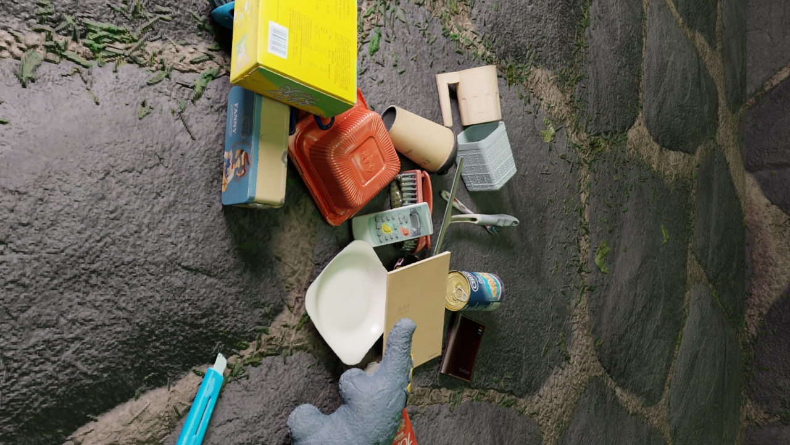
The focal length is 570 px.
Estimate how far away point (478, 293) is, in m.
1.053
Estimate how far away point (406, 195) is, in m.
0.966
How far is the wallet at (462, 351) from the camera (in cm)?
111.3
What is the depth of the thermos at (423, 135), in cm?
99.5
